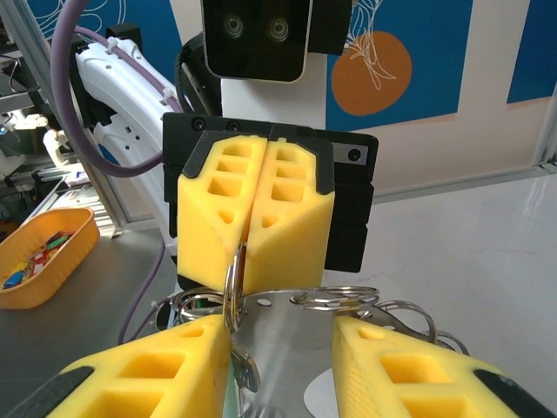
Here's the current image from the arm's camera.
Q: Does the gap between the lens and pixel (338, 166) exceed 10 inches?
1) No 2) Yes
A: 1)
Q: how far pixel (394, 371) from pixel (129, 208)
1) 55.1 inches 2) 95.1 inches 3) 32.0 inches
A: 3)
Q: I'd like the distance from the camera to pixel (452, 327).
1) 40.5 inches 2) 88.6 inches 3) 18.5 inches
A: 3)
Q: Please estimate how far pixel (393, 232) lies from pixel (540, 311).
1) 5.8 inches 2) 9.8 inches
A: 2)
